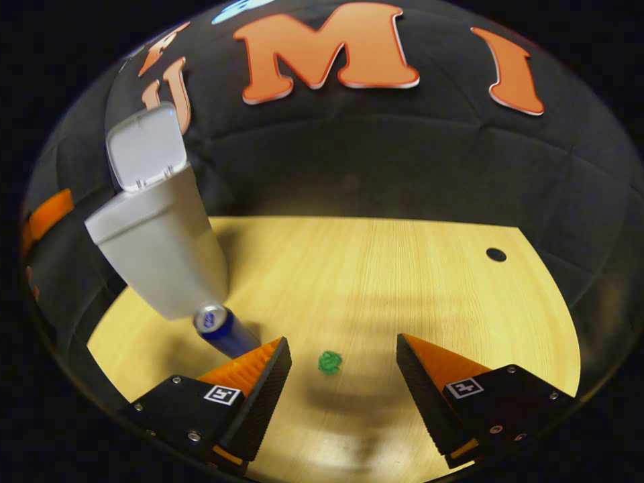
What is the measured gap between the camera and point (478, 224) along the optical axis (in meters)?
0.49

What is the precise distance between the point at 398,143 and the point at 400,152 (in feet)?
0.09

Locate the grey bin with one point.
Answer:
[163, 257]

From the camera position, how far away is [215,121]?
1.524 ft

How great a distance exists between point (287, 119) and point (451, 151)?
0.40m

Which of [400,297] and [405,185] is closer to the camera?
[400,297]

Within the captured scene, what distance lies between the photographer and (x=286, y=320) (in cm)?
32.5

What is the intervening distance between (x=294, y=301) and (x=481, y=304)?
331 millimetres

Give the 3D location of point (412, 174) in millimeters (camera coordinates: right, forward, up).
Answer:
(218, 467, 186)

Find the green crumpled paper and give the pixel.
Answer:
(330,363)

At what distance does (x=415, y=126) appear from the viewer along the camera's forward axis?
387 millimetres

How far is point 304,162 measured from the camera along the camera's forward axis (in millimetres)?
515

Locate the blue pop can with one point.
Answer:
(219,329)

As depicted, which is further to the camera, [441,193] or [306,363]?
[441,193]

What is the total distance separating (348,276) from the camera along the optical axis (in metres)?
0.40

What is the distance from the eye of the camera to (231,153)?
1.738ft

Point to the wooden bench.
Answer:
(388,281)

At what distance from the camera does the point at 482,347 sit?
21.0 cm

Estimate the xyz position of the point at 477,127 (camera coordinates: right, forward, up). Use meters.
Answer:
(0.356, 0.334, 0.310)

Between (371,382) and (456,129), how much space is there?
57.1cm

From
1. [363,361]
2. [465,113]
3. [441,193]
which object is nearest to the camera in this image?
[363,361]
